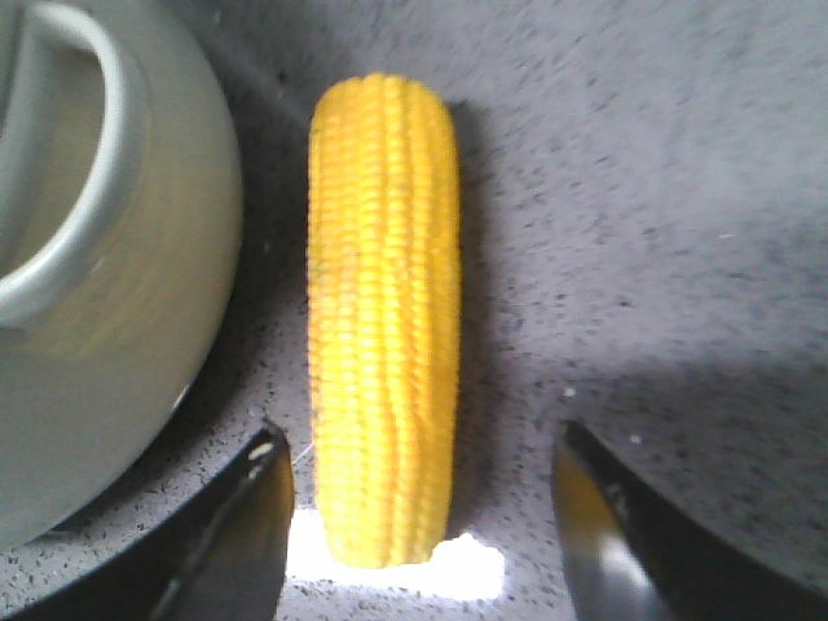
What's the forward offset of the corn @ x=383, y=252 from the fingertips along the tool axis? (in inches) 3.3 in
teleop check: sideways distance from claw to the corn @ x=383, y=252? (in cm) 1.0 cm to the left
